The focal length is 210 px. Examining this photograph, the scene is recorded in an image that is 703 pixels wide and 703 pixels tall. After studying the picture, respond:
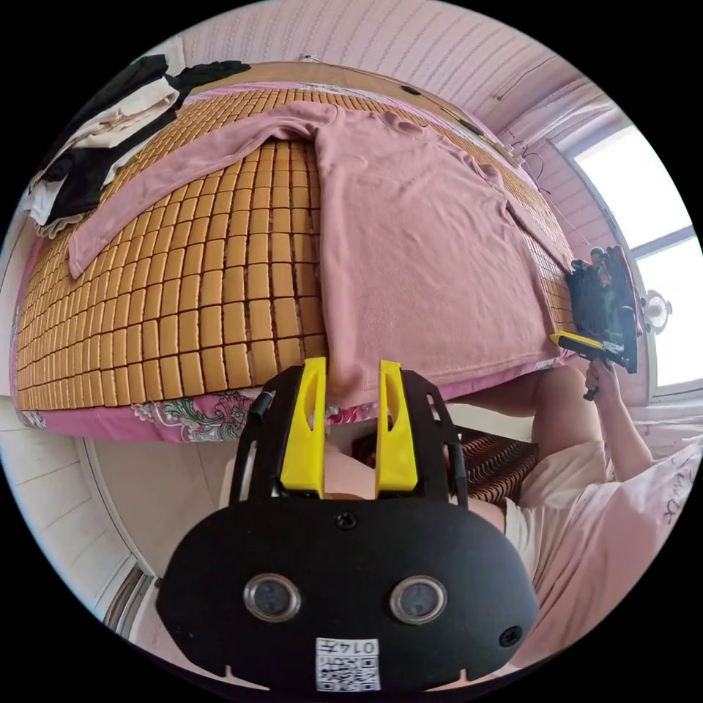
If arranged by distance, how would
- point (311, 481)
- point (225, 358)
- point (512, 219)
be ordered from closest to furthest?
point (311, 481) < point (225, 358) < point (512, 219)

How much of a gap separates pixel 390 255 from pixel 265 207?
152 millimetres

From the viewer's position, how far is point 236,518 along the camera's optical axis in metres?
0.042

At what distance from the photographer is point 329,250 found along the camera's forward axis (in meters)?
0.187

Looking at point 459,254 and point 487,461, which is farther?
point 487,461

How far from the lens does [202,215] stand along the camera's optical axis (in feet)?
0.517

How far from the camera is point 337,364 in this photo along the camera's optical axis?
0.587 feet

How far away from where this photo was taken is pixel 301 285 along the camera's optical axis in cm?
18.6

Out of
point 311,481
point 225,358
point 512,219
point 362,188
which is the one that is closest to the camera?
point 311,481

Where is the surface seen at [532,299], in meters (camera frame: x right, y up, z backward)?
(0.345, 0.111, -0.303)

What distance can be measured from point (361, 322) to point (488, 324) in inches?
7.36

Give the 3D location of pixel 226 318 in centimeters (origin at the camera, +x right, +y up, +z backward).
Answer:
(-11.3, 3.4, -15.9)

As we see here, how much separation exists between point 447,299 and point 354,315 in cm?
12.0

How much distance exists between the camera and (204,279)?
156 millimetres

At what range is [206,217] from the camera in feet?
0.527

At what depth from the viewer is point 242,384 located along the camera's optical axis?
15.8 centimetres

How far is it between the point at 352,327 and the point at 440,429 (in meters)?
0.132

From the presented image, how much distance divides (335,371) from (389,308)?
0.277 ft

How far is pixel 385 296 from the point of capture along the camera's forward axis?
20.4cm

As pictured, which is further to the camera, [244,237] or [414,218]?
[414,218]

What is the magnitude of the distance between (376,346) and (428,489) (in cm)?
14.8

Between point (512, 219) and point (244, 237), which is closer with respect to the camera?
point (244, 237)

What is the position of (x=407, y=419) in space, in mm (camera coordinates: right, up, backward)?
(22, -26, -82)
